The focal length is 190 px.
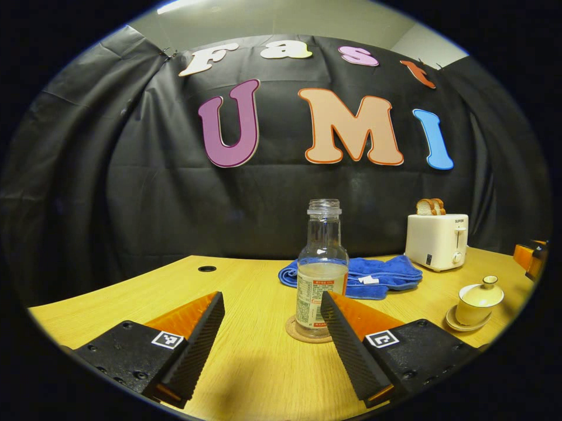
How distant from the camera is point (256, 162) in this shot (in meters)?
0.542

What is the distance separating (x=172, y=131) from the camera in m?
0.585

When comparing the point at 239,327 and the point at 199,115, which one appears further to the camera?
the point at 199,115

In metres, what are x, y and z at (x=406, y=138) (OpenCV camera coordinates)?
(0.441, -0.287, 0.501)

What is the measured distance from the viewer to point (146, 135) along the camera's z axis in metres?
0.583

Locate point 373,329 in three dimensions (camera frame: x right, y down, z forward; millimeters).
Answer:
(54, 76, 77)

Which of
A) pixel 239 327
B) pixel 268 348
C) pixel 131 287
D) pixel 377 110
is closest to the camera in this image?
pixel 268 348

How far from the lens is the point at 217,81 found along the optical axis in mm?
556

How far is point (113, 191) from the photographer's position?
1.903 feet

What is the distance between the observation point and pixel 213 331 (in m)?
0.096

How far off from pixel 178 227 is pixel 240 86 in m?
0.629

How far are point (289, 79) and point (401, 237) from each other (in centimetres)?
72.6

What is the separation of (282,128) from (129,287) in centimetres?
64.8

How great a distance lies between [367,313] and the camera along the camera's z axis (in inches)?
3.87

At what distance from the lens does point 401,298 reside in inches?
10.17

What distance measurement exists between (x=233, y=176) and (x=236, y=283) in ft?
1.170

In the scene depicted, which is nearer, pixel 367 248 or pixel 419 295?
pixel 419 295

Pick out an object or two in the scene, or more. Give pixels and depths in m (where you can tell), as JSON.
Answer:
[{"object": "clear glass water bottle", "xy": [321, 269]}, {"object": "folded blue towel", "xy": [372, 275], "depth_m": 0.353}]
